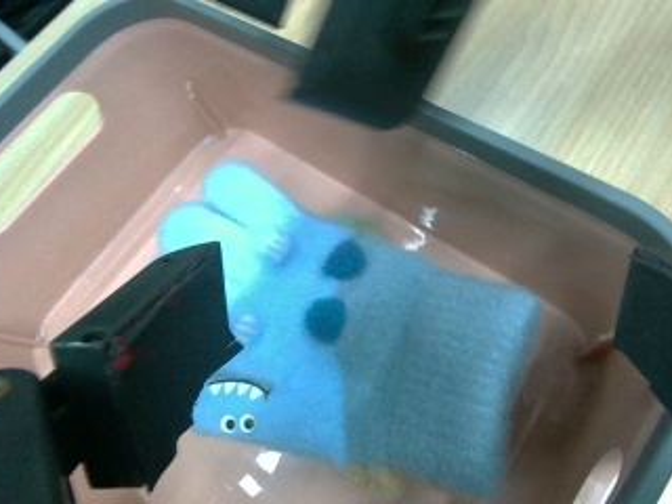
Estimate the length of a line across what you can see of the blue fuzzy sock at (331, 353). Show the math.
Real size ≈ 6.9 cm
Edges: (307, 454), (360, 236)
Size in pixels = sqrt((360 - 307)^2 + (454 - 236)^2) = 224 px
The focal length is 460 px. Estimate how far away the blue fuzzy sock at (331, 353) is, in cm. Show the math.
Distance = focal length * real size / size in pixels = 460 * 6.9 / 224 = 14.2 cm
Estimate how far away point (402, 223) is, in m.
0.226
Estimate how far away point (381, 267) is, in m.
0.144
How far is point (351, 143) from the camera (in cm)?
20.2
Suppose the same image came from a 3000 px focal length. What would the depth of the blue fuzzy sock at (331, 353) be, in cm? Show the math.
Distance = focal length * real size / size in pixels = 3000 * 6.9 / 224 = 92.4 cm
